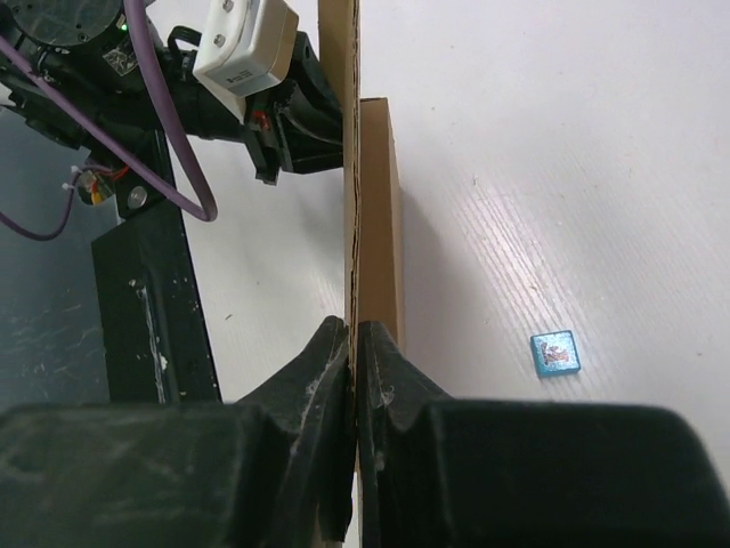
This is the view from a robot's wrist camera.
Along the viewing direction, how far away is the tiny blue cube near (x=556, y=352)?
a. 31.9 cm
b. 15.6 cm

a. 31.9 cm

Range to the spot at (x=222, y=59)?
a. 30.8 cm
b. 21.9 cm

b. 21.9 cm

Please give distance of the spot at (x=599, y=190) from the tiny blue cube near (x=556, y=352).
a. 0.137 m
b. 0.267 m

a. 0.137 m

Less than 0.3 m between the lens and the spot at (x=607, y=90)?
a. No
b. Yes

a. No

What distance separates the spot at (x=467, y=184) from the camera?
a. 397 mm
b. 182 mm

a. 397 mm

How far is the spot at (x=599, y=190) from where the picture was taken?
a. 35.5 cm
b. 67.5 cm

a. 35.5 cm

